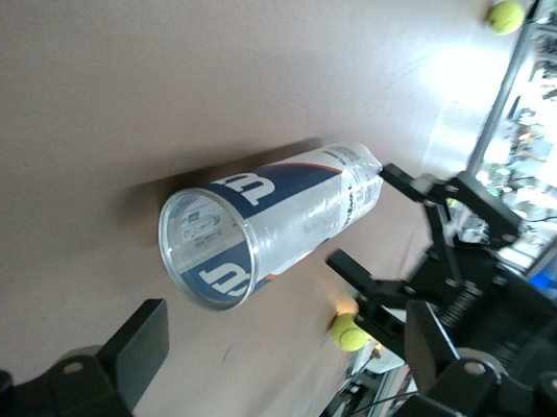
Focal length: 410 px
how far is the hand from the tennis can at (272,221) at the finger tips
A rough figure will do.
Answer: roughly 3 in
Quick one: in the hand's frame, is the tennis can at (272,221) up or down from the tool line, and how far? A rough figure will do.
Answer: up: 1 in
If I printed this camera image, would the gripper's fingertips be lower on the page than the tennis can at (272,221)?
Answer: yes
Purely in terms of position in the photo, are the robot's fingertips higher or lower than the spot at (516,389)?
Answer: higher
